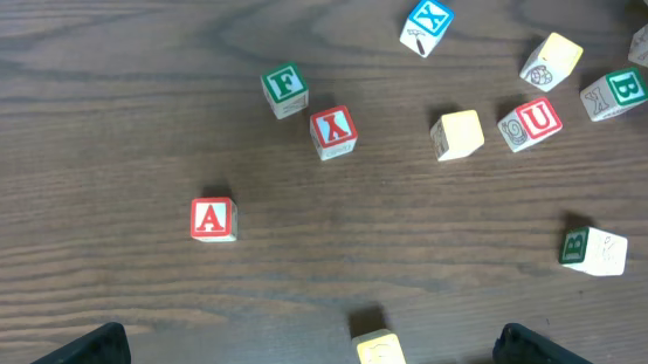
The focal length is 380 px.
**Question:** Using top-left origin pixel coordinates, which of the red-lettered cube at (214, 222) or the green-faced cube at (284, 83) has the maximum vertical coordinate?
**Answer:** the red-lettered cube

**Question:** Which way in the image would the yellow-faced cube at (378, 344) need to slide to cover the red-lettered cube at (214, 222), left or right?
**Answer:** left

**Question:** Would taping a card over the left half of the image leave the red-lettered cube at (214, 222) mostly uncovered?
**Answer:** no

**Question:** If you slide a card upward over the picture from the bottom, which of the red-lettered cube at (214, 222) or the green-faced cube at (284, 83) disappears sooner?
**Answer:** the red-lettered cube

